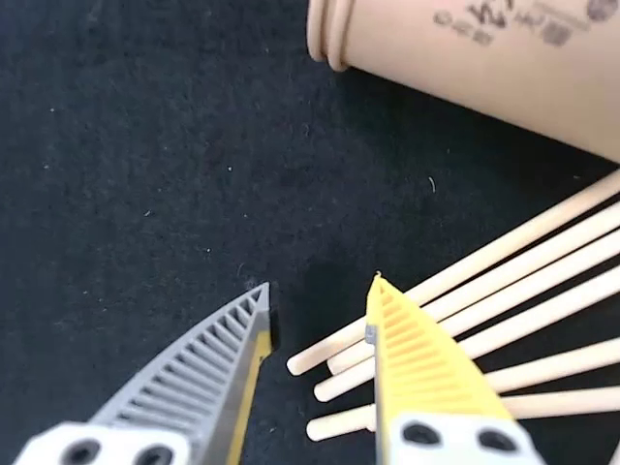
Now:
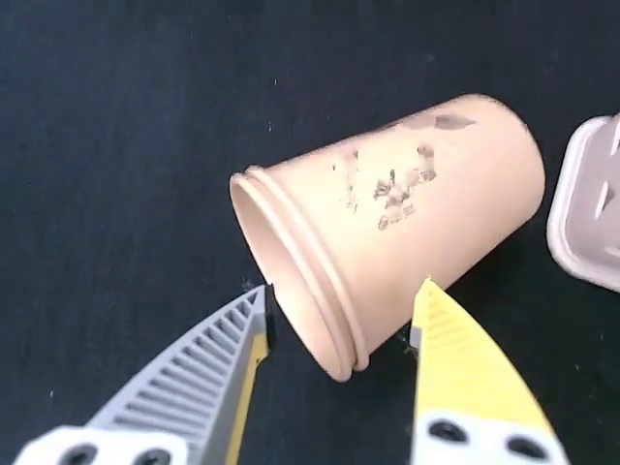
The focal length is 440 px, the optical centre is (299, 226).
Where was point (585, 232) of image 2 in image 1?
out of view
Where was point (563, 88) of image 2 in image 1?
out of view
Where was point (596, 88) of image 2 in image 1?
out of view
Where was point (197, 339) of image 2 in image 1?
on the gripper
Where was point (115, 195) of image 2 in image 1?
out of view
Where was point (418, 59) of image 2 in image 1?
out of view
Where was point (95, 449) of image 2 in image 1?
on the gripper
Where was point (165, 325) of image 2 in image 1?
[160, 23]
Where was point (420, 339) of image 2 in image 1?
on the gripper
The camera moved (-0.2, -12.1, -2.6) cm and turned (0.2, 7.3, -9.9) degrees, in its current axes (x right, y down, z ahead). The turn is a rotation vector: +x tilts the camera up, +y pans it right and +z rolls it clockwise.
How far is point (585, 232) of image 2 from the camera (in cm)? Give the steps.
Match in image 1: out of view, so can't triangulate
Depth ≈ 17.9 cm
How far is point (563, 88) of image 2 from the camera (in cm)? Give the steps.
Match in image 1: out of view, so can't triangulate
Depth ≈ 20.0 cm
